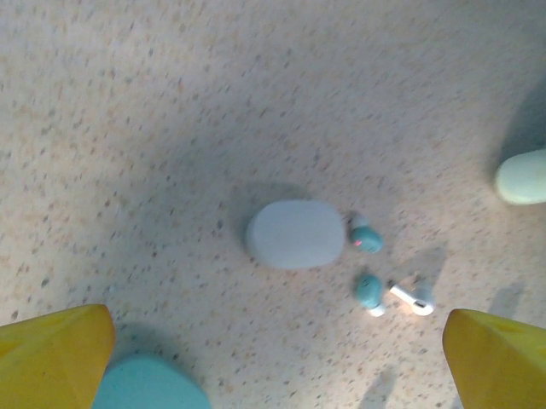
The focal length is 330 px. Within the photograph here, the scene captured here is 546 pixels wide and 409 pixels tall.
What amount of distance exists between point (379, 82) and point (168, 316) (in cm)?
23.7

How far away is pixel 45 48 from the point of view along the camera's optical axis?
7.56 inches

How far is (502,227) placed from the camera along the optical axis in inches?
11.25

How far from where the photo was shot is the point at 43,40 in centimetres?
19.3

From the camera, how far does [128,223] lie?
187mm

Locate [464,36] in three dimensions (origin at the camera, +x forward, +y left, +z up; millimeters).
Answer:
(324, -189, 166)

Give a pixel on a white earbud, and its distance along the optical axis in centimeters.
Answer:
[411, 296], 22.7 centimeters

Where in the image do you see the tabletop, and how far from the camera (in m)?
(171, 102), 0.211 m

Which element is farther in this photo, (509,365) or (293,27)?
(293,27)

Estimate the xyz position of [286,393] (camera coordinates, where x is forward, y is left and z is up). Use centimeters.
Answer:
(19.6, -0.8, -11.3)

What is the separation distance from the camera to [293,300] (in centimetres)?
21.0

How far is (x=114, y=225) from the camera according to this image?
185mm

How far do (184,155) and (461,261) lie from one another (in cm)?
22.5

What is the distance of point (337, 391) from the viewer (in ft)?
0.678

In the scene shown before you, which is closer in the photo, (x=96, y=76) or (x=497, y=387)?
(x=497, y=387)

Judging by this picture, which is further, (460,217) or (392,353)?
(460,217)

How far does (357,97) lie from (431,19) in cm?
13.5

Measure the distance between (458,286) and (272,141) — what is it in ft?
0.597

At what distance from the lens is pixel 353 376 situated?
0.212 metres
